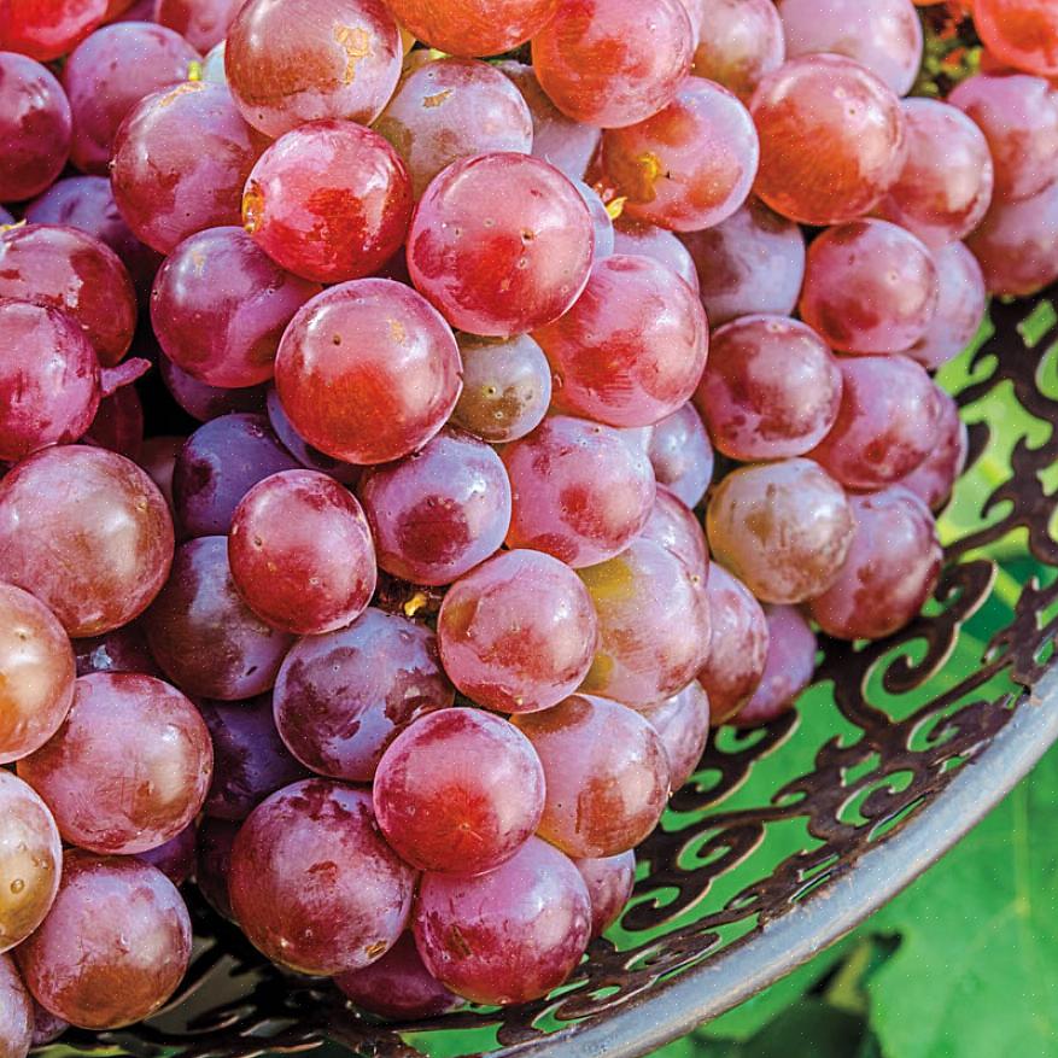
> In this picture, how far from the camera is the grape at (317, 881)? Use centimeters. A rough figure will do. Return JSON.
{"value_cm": 20}
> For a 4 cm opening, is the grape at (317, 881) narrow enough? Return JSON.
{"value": true}
